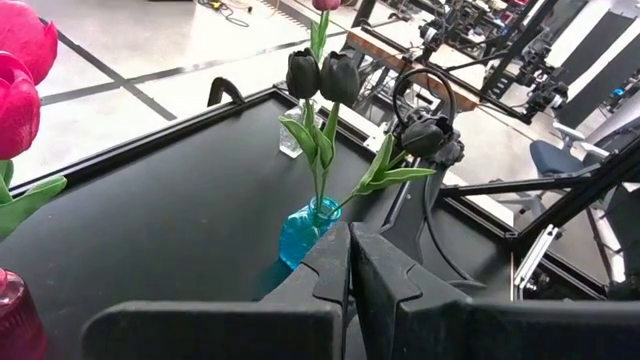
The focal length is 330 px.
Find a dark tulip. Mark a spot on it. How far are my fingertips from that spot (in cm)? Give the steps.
Where the fingertips would meet: at (352, 239), depth ~ 11.0 cm
Dark tulip: at (338, 73), depth ~ 28.8 cm
Ahead = object depth - fingertip depth = 28.8 - 11.0 = 17.8 cm
Right of the fingertips ~ 0.5 cm
Down from the fingertips ~ -11.6 cm
Total distance = sqrt(ahead**2 + right**2 + down**2) = sqrt(17.8**2 + 0.5**2 + (-11.6)**2) = 21.3 cm
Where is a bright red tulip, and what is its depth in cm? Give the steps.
Position in the image: (18, 94)
Opposite edges: (19, 153), (20, 61)
Apparent span = sqrt((20 - 19)**2 + (153 - 61)**2) = 92 px
True span ~ 4.0 cm
Distance from the camera = focal length * true span / apparent span = 330 * 4.0 / 92 = 14.3 cm
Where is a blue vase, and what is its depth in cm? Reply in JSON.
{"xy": [307, 224], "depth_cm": 45.3}
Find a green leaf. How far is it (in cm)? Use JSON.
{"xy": [16, 210], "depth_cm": 17.8}
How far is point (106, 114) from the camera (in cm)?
181.3
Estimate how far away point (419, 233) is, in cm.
37.3
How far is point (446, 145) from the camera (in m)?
0.430
